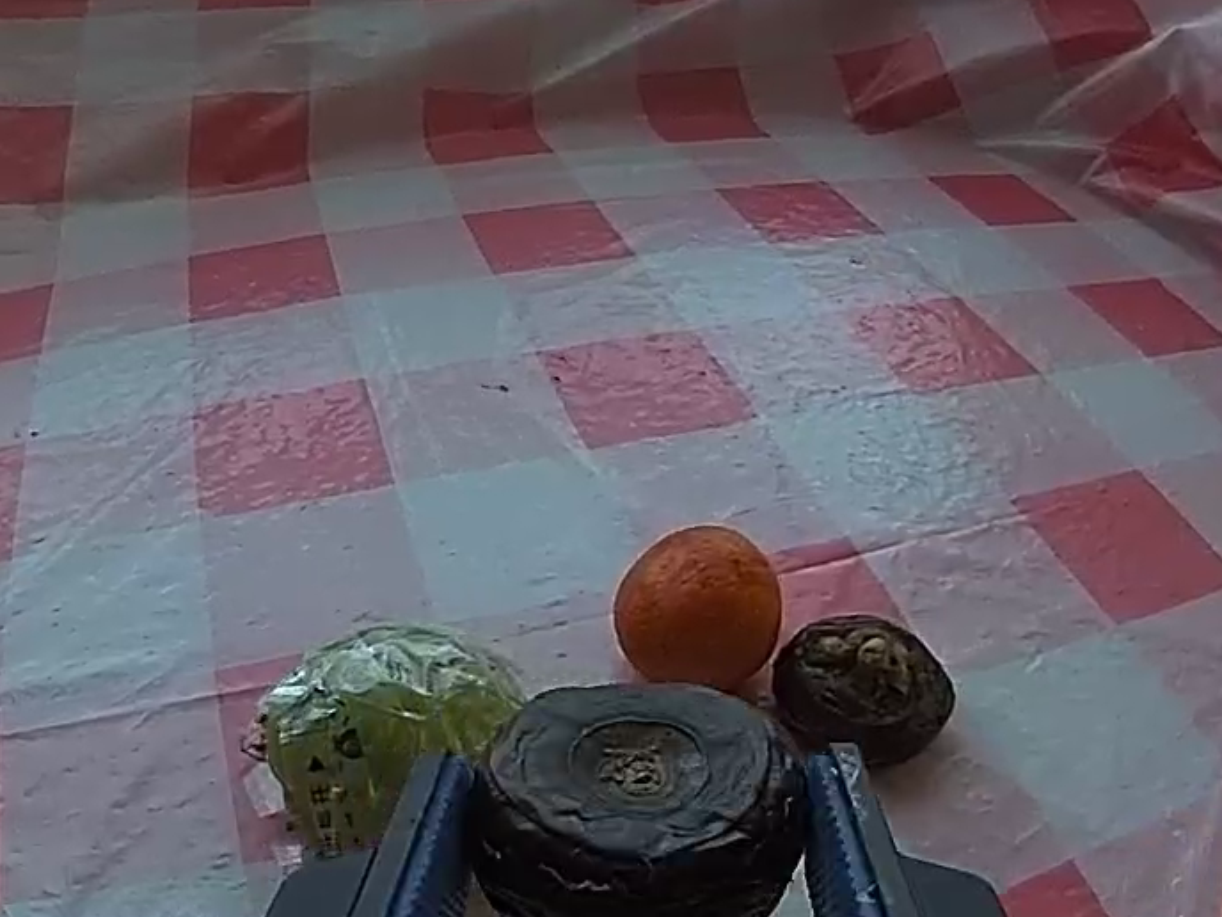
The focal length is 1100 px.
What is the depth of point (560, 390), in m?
0.343
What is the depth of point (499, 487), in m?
0.305
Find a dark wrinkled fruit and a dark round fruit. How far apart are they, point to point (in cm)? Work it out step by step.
Dark wrinkled fruit: pixel (860, 681), depth ≈ 23.5 cm
Dark round fruit: pixel (633, 818), depth ≈ 11.0 cm
Gap across the image ≈ 4.9 cm
Depth gap = 23.5 - 11.0 = 12.5 cm
Straight-line distance = sqrt(gap across the image^2 + depth gap^2) = sqrt(4.9^2 + 12.5^2) = 13.4 cm
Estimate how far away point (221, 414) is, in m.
0.324
